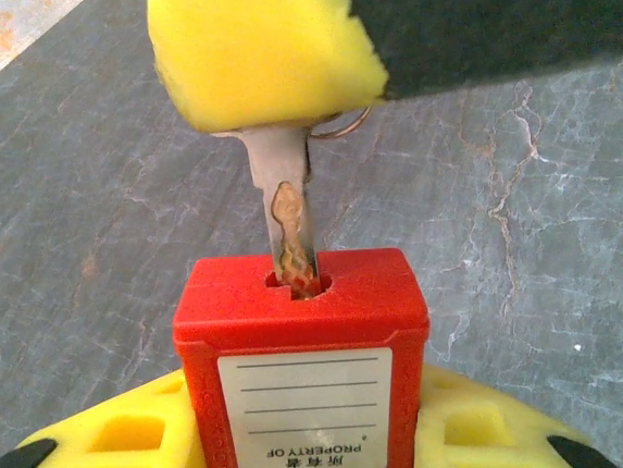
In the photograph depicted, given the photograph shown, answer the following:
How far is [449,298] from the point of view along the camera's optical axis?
9.00 inches

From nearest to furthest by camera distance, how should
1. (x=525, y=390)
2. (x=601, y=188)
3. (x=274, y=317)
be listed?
(x=274, y=317), (x=525, y=390), (x=601, y=188)

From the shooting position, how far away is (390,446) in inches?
2.90

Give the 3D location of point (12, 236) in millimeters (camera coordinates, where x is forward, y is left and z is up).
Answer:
(347, 246, -2)

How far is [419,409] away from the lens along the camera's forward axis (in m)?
0.071

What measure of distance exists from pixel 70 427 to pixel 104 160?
1.113ft

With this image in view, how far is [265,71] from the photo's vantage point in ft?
0.148

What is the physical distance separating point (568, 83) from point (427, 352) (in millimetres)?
198

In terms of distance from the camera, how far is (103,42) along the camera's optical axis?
461mm

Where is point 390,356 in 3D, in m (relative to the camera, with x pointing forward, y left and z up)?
(0.065, -0.012, -0.019)

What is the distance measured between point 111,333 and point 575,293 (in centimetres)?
27.1

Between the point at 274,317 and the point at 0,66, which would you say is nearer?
the point at 274,317

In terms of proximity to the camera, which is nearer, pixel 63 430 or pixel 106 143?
pixel 63 430

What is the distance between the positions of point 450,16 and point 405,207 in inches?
9.19

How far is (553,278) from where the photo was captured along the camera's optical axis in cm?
21.9

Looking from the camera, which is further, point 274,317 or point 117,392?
point 117,392

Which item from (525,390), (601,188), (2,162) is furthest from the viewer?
(2,162)

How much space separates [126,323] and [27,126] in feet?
0.902

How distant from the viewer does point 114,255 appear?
307 mm

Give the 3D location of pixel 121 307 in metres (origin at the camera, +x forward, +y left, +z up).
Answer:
(0.283, 0.127, -0.049)

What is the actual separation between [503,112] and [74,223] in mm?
325

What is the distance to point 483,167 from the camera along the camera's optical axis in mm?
262

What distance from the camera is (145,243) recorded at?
305 millimetres
